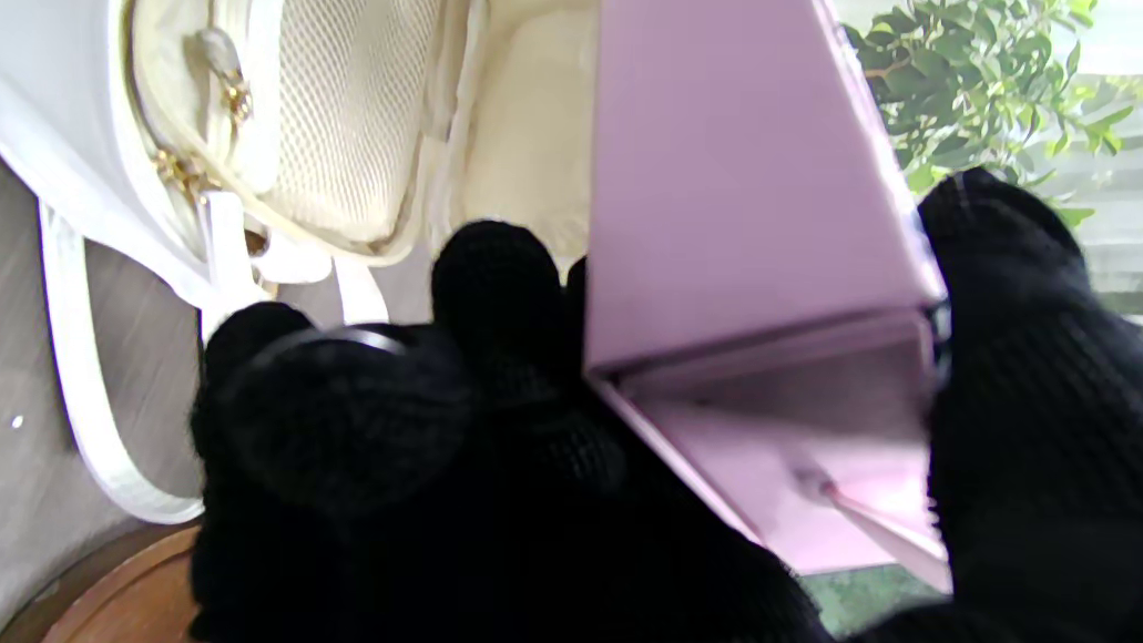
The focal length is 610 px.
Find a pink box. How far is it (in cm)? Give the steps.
Location: (768, 285)
Edge pixels: (590, 264), (932, 260)
Size in pixels = √((932 - 590)² + (264 - 260)²) = 342 px
Actual size ≈ 3.8 cm
Distance = focal length × actual size / size in pixels = 610 × 3.8 / 342 = 6.8 cm
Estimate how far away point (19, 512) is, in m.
0.179
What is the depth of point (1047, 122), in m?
0.685
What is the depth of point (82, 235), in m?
0.187
